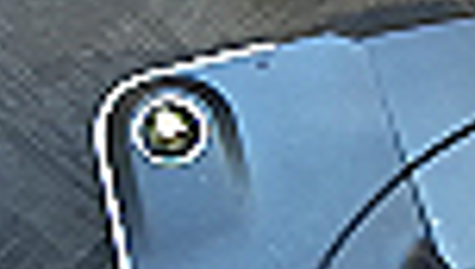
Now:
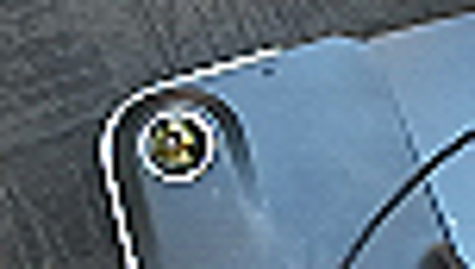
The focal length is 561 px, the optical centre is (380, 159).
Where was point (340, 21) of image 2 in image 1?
hidden
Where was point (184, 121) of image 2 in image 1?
moved
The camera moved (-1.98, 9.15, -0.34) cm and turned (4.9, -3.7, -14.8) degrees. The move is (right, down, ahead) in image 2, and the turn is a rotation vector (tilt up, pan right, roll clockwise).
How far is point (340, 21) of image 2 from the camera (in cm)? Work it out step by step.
Match in image 1: hidden, so can't triangulate
Estimated depth ~ 74.2 cm
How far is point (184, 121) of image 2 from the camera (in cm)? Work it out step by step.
Match in image 1: it moved, so can't triangulate
Estimated depth ~ 42.0 cm
